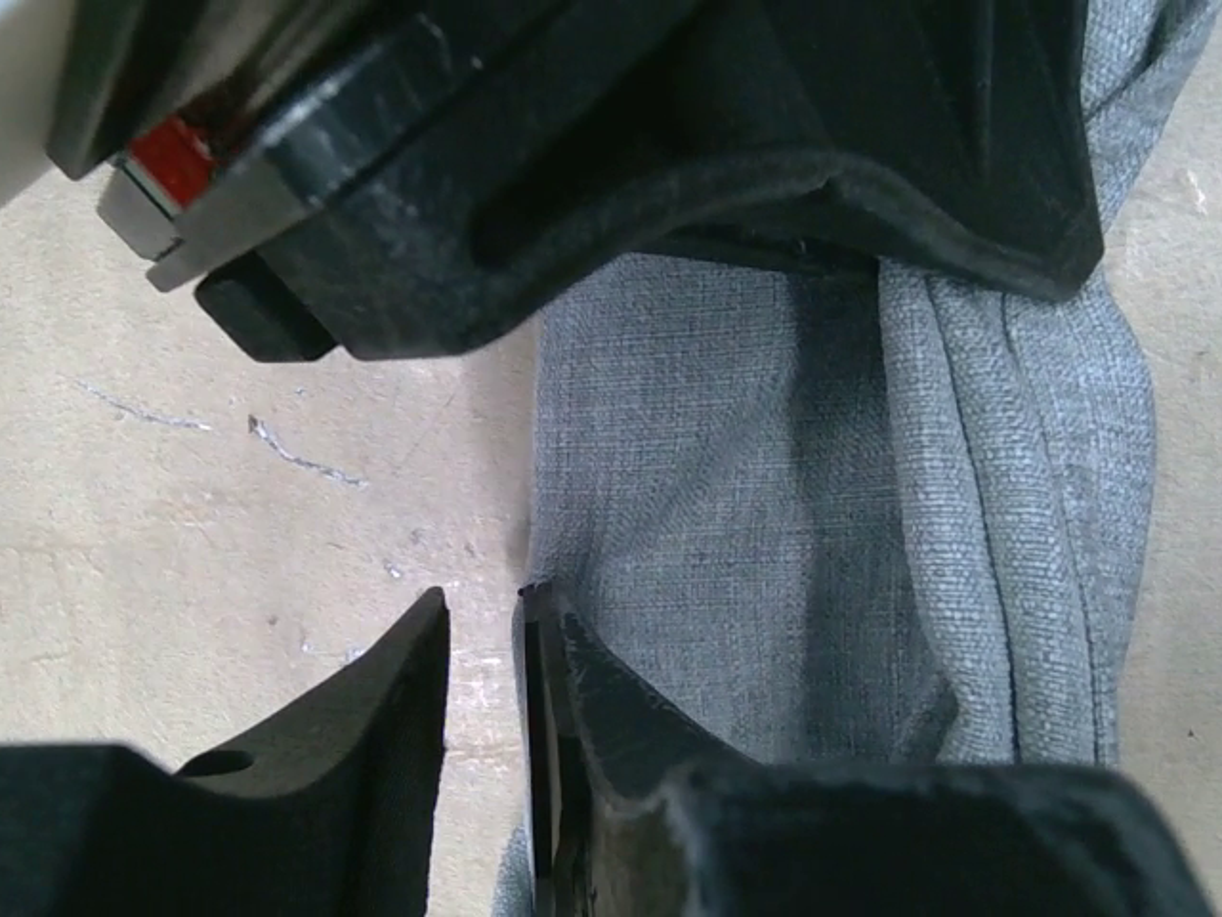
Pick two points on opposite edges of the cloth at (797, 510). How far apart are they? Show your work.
Real size ≈ 9.9 cm
Edges: (533, 504), (1146, 519)
Apparent size = √((1146 − 533)² + (519 − 504)²) = 613 px
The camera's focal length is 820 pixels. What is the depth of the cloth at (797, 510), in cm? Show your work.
Distance = focal length × real size / apparent size = 820 × 9.9 / 613 = 13.2 cm
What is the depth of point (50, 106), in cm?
6.4
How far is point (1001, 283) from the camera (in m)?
0.110
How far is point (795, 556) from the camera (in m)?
0.150
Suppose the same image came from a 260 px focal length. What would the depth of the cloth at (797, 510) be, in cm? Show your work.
Distance = focal length × real size / apparent size = 260 × 9.9 / 613 = 4.2 cm
